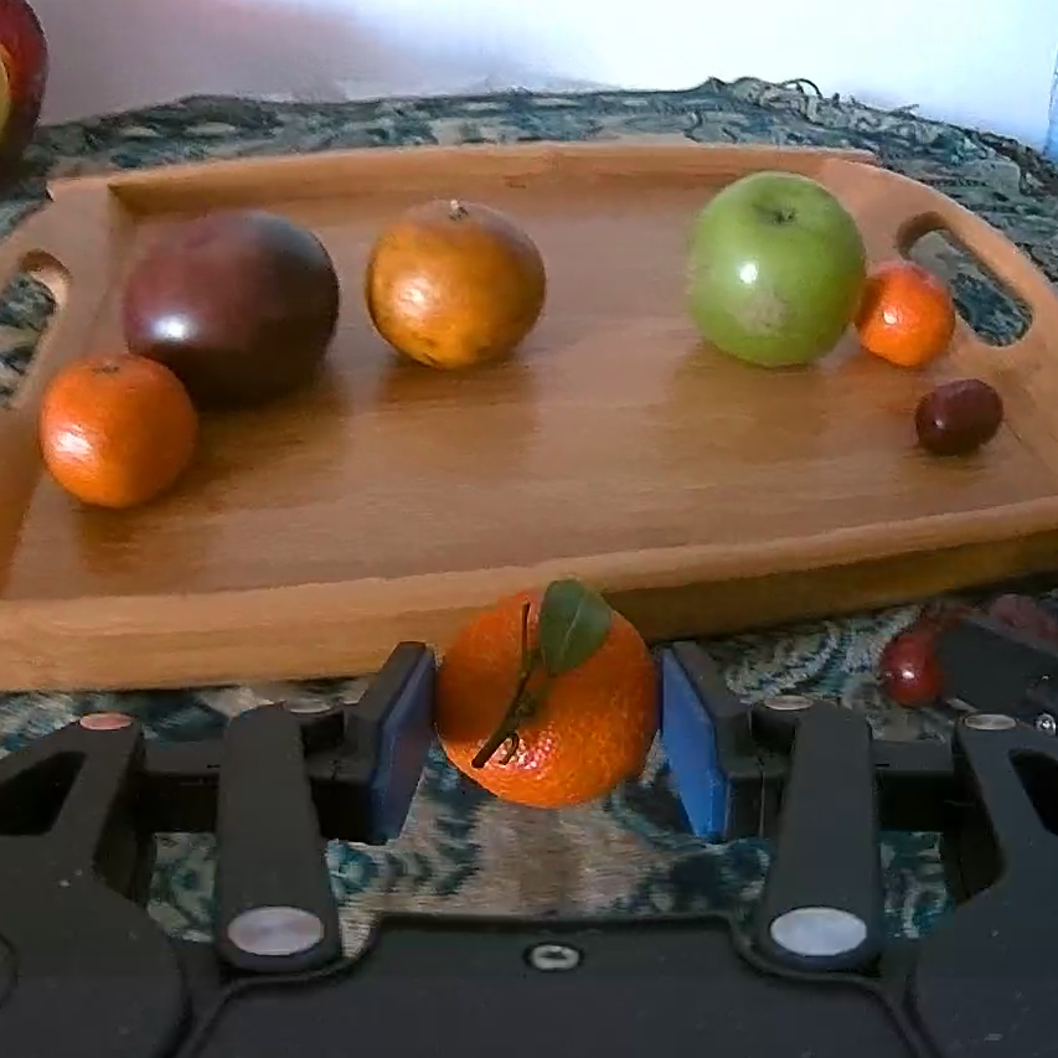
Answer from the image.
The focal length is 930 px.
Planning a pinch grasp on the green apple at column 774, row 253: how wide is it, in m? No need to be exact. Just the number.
0.05
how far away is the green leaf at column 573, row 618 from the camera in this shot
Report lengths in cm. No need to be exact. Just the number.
14
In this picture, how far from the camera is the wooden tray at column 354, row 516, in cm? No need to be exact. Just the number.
23
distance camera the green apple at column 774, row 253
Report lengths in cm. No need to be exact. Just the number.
26
